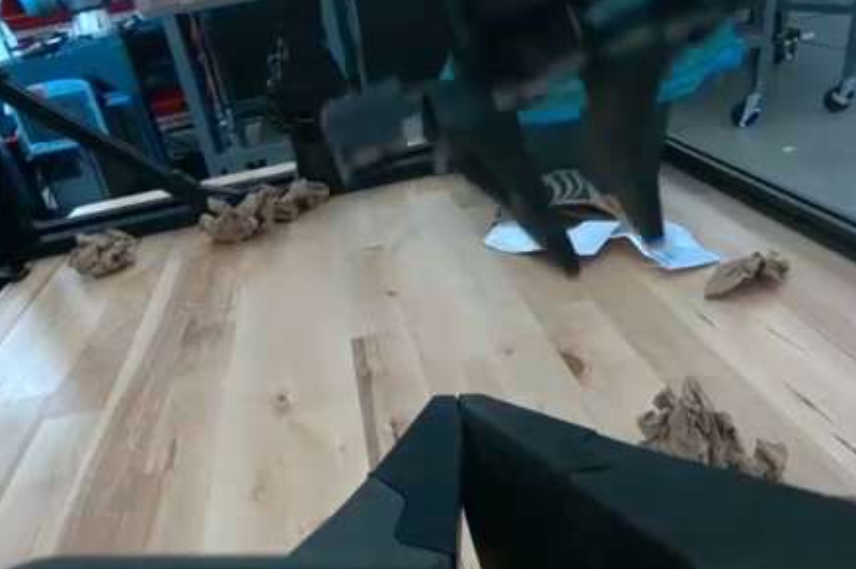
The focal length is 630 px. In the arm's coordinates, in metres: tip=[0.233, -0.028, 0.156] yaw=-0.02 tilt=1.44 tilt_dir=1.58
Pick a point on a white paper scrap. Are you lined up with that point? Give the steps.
White paper scrap: pixel (597, 240)
Going straight down, the gripper lands: below the picture
Offset right in the picture ≈ 0.127 m
Offset up in the picture ≈ 0.392 m
Picture right, in the arm's axes = (cos(yaw), sin(yaw)) = (cos(-0.02), sin(-0.02)) = (1.000, -0.020)
Picture up, in the arm's axes = (-sin(yaw), cos(yaw)) = (0.020, 1.000)
Move = offset right * picture right + offset up * picture up = 0.127 * (1.000, -0.020) + 0.392 * (0.020, 1.000) = (0.135, 0.389) m
Goal = tip + move = (0.233, -0.028) + (0.135, 0.389) = (0.368, 0.361) m
Distance to move = sqrt(0.135^2 + 0.389^2) = 0.412 m
Lined up (within 0.02 m)? 0.412 >= 0.02, so no
